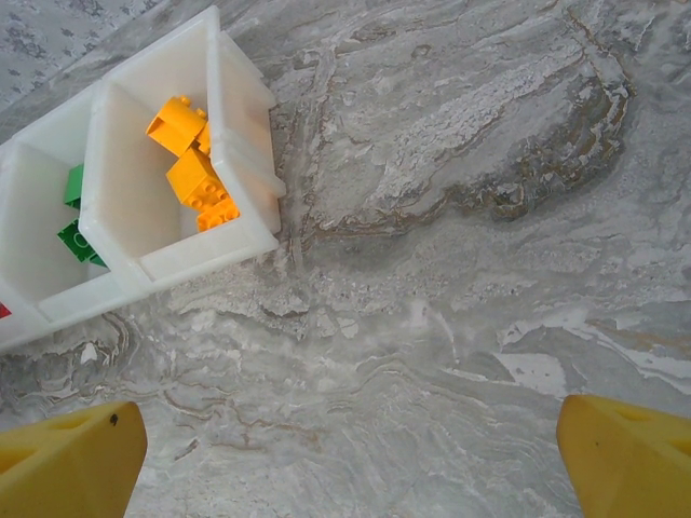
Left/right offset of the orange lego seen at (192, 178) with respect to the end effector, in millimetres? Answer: 120 mm left.
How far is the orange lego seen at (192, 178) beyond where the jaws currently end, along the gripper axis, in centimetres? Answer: Approximately 25 cm.
